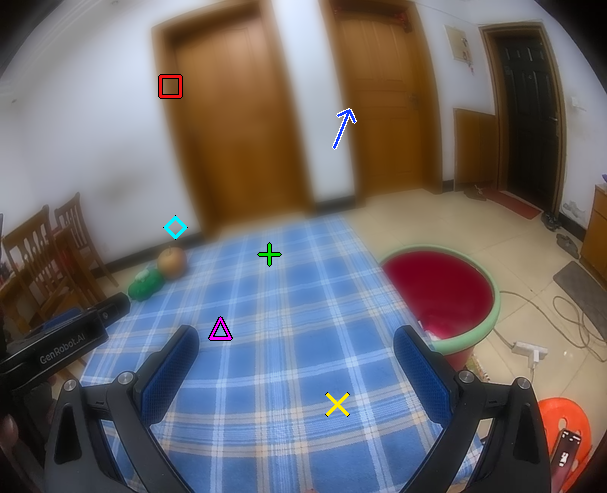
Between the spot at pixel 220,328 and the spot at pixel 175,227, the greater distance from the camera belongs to the spot at pixel 175,227.
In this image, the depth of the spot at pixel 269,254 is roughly 0.47 m.
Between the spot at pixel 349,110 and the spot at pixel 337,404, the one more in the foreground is the spot at pixel 337,404.
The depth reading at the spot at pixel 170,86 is 1.23 m.
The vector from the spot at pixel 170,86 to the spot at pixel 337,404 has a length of 2.07 m.
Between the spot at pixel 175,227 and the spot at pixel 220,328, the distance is 1.82 m.
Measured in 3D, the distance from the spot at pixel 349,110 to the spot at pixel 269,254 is 1.63 m.
